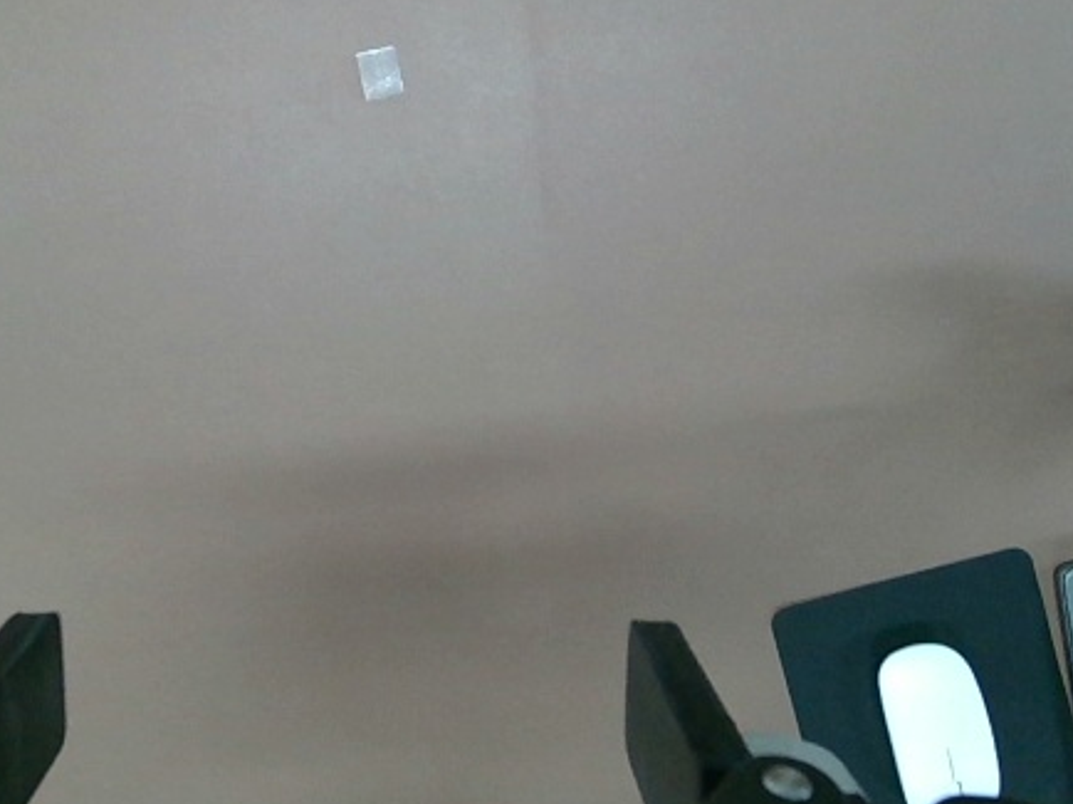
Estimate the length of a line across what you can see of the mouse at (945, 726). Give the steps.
Physical span: about 5.8 cm
Opposite edges: (891, 740), (987, 716)
Span in pixels = sqrt((987 - 891)^2 + (740 - 716)^2) = 99 px
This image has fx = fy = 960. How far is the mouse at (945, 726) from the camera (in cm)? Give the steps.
Depth = focal length * physical span / span in pixels = 960 * 5.8 / 99 = 56.2 cm
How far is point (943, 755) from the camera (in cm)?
56.9
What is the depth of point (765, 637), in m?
0.591
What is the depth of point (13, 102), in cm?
59.9
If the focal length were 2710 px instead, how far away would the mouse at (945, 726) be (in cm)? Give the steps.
Depth = focal length * physical span / span in pixels = 2710 * 5.8 / 99 = 158.8 cm
